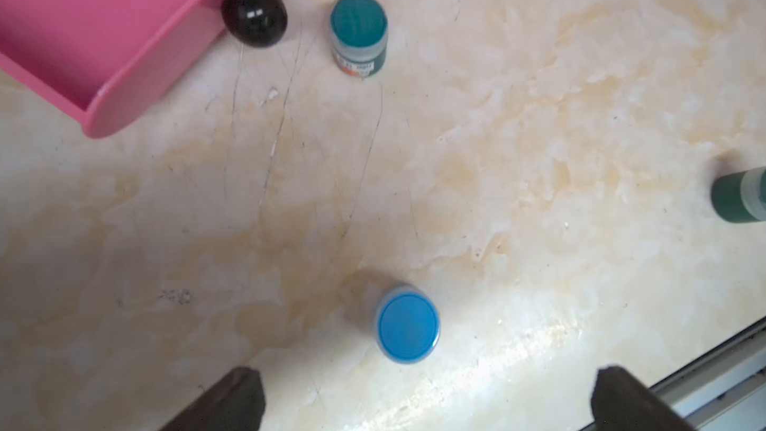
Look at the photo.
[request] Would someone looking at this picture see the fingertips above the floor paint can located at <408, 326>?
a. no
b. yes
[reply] a
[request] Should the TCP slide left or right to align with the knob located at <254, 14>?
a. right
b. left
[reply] b
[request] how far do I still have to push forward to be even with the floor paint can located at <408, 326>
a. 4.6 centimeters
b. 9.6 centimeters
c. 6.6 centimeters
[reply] c
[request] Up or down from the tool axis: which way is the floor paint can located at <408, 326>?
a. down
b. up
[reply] a
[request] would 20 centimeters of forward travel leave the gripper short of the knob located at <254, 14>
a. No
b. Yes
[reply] a
